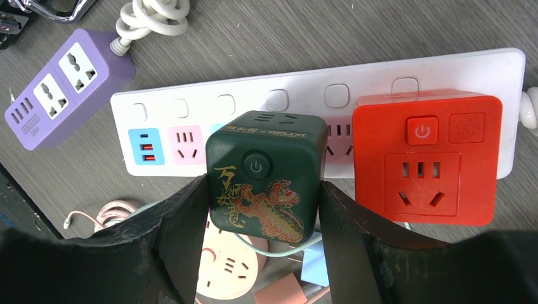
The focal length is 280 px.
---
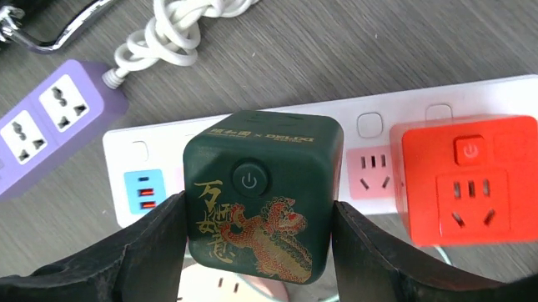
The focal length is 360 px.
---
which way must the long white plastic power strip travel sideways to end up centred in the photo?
Right
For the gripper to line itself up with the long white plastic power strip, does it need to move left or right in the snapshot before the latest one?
Left
